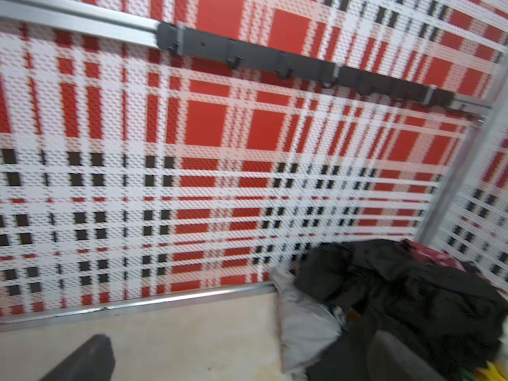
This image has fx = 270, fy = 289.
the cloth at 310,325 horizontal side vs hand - Right.
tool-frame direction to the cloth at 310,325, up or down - Down.
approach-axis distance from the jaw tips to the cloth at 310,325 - 26.8 cm.
